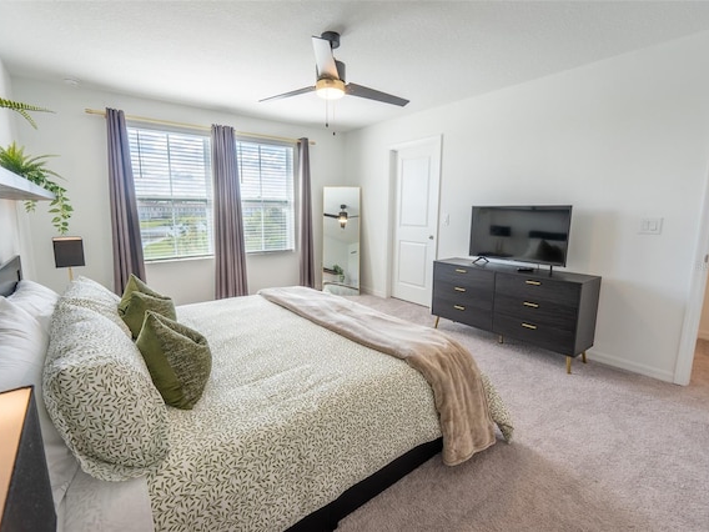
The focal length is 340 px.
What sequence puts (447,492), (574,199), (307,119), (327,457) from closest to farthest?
1. (327,457)
2. (447,492)
3. (574,199)
4. (307,119)

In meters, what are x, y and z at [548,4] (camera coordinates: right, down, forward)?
(1.16, -1.58, 2.08)

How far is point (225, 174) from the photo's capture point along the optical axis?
162 inches

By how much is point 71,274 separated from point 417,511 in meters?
3.54

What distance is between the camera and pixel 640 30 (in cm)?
241

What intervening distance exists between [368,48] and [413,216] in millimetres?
2407

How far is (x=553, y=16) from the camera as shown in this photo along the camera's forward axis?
2.21m

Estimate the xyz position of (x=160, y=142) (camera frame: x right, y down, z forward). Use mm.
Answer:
(-2270, -1433, 3819)

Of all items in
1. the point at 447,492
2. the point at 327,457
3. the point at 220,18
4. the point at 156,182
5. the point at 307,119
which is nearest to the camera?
the point at 327,457

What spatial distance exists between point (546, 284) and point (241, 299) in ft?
8.41

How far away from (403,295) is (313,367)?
11.4 ft

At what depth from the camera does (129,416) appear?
945mm

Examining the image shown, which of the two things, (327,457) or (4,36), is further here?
(4,36)

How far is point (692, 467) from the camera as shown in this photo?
1831 mm

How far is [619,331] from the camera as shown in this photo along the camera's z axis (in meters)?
2.95

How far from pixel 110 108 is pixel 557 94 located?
4.43m

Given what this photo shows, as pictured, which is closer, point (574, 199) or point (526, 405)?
point (526, 405)

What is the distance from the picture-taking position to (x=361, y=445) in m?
1.40

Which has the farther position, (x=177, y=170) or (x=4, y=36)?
(x=177, y=170)

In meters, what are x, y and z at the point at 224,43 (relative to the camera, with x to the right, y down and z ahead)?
(-0.98, -1.66, 2.46)

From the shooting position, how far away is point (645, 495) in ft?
5.40

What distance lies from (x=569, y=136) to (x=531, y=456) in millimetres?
2713

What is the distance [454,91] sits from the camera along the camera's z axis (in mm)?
3588
